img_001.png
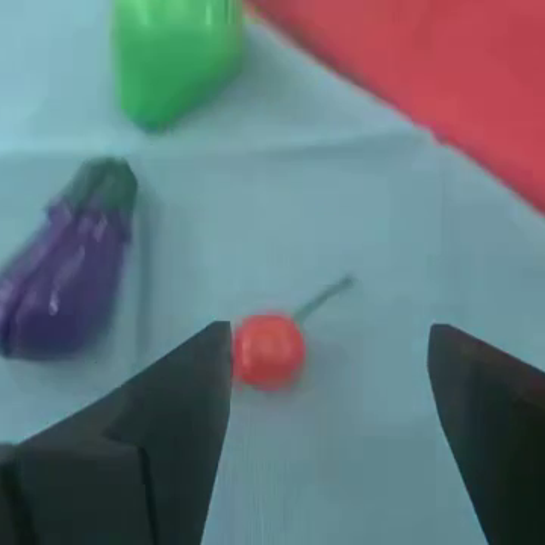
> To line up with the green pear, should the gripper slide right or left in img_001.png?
left
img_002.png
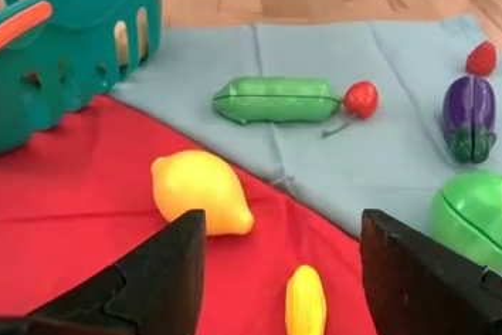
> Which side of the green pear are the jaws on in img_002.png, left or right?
left
